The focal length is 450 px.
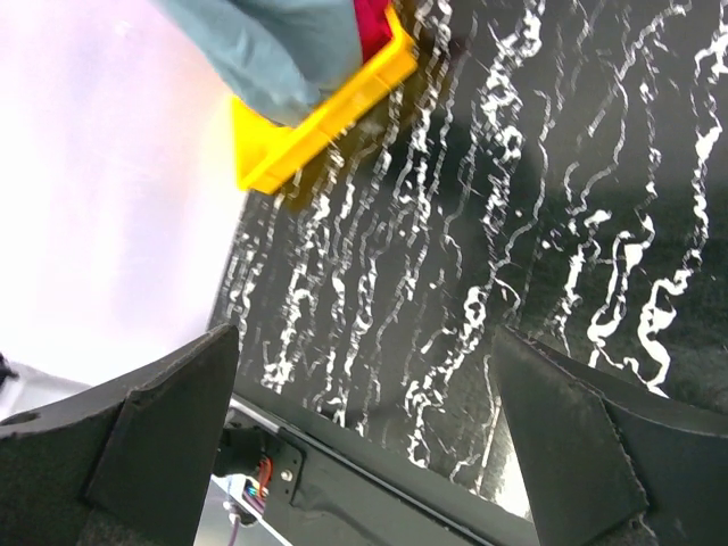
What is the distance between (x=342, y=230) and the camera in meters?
0.654

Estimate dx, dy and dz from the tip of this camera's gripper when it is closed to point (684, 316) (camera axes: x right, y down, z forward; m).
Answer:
(0.257, 0.012, 0.208)

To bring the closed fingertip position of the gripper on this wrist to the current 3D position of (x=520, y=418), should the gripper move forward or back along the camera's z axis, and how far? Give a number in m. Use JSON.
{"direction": "back", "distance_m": 0.026}

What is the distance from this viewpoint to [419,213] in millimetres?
568

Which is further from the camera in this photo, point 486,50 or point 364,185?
point 364,185

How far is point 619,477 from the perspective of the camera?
0.245 ft

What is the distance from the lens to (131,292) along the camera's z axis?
2.560 ft

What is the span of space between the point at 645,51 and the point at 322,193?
1.478 feet

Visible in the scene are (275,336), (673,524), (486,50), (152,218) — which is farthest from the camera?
(152,218)

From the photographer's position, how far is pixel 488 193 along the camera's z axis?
507 mm

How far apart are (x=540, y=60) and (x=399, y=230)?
25.5 cm

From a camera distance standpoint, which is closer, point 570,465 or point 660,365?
point 570,465

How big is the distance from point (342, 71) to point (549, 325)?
0.436 m

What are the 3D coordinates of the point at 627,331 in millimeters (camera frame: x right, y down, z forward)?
(223, 46, 380)

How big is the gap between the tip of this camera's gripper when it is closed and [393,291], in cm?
41.4

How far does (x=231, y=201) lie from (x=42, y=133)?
322 mm

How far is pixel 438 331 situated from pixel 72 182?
617mm

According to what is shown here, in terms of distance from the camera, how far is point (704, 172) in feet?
1.222

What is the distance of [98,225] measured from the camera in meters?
0.731

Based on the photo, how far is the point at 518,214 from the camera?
476mm

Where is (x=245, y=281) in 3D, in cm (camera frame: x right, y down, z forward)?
(-21.9, 0.6, 78.9)

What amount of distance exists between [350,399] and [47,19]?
2.311ft

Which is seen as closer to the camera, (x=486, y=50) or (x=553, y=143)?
(x=553, y=143)

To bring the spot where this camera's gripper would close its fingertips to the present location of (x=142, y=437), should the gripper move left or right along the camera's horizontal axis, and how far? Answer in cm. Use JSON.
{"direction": "left", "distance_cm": 4.3}

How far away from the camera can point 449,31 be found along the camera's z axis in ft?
2.013

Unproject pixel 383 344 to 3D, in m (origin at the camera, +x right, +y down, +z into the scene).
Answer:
(0.019, 0.082, 0.551)

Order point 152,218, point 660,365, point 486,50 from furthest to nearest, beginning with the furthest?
point 152,218 → point 486,50 → point 660,365
